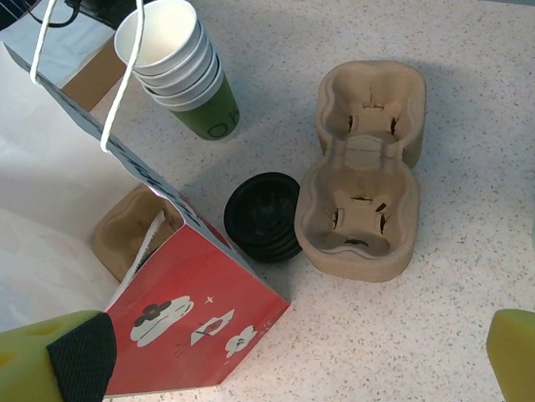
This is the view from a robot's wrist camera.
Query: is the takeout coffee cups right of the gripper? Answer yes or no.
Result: No.
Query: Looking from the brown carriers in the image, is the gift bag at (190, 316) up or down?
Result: Down.
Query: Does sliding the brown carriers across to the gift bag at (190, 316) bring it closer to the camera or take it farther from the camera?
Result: Closer.
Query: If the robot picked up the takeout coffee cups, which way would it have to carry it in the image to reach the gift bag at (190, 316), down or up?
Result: Down.
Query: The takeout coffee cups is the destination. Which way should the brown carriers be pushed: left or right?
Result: Left.
